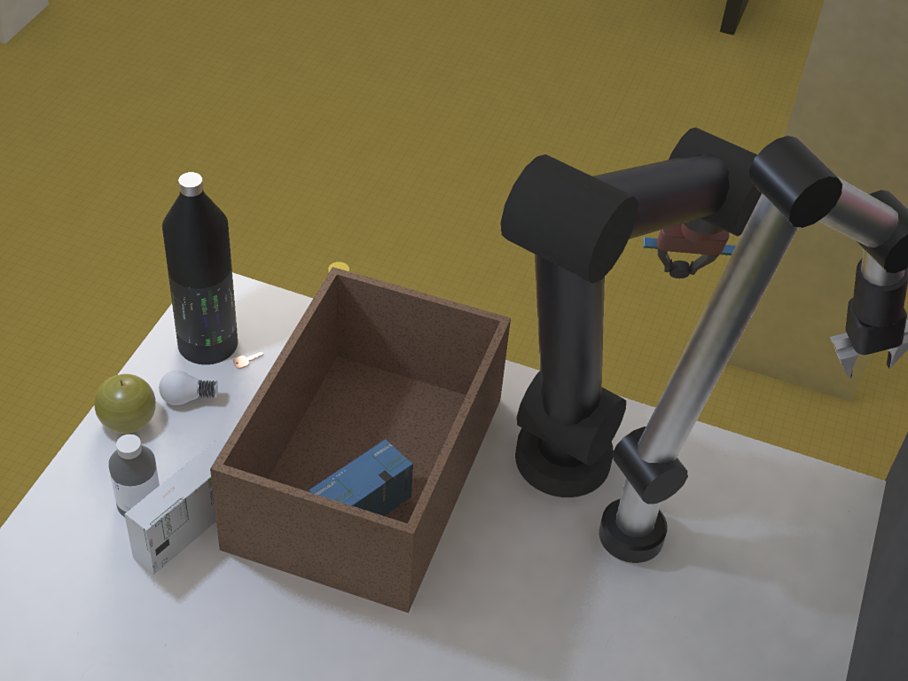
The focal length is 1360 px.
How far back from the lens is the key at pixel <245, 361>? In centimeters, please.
About 197 centimeters.
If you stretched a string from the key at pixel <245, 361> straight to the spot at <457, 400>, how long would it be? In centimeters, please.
Around 31 centimeters.
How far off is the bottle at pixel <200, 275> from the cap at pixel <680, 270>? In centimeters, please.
It's about 67 centimeters.
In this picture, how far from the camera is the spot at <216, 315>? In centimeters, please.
Looks like 190 centimeters.
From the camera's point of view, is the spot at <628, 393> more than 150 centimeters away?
Yes.
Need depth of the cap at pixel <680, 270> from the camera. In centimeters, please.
It's roughly 192 centimeters from the lens.
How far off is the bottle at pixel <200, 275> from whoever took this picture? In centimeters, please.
Around 184 centimeters.
